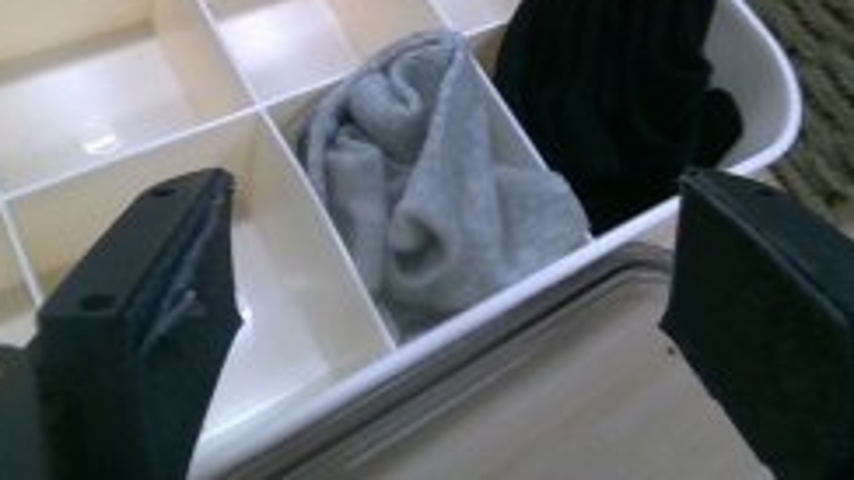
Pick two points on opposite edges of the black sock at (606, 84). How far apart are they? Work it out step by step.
Physical size ≈ 5.5 cm
Endpoints: (529, 136), (713, 13)
Size in the image = √((713 − 529)² + (136 − 13)²) = 221 px
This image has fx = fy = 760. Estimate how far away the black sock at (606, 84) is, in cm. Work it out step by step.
Distance from the camera = focal length × physical size / size in the image = 760 × 5.5 / 221 = 18.9 cm
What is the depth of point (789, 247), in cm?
7.8
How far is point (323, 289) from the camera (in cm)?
17.9
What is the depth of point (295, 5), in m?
0.25
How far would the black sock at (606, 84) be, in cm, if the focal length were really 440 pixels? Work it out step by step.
Distance from the camera = focal length × physical size / size in the image = 440 × 5.5 / 221 = 11.0 cm
